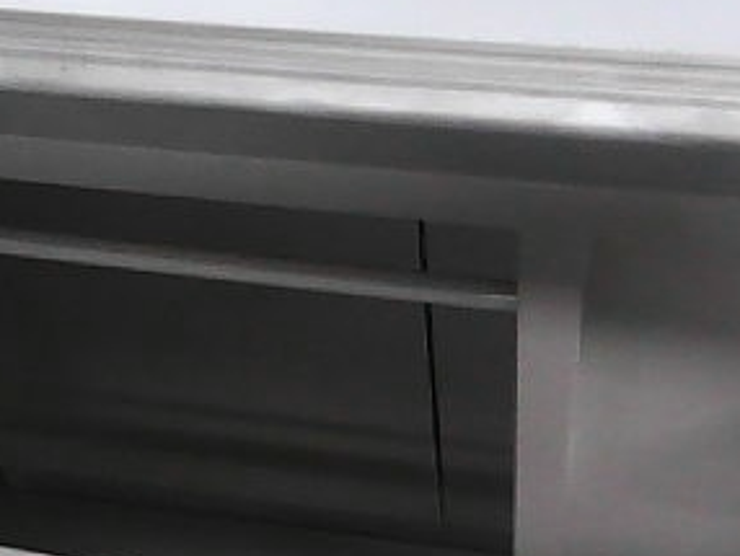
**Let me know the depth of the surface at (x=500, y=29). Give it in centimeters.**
The depth is 29.0 centimeters.

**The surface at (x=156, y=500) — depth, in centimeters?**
It's about 110.9 centimeters away.

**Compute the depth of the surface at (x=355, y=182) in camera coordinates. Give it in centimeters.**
The depth is 33.7 centimeters.

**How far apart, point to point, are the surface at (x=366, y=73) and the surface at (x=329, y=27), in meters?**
Around 0.014 meters, point to point.

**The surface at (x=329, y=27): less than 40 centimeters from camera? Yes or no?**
yes

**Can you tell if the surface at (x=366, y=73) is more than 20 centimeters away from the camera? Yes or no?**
yes

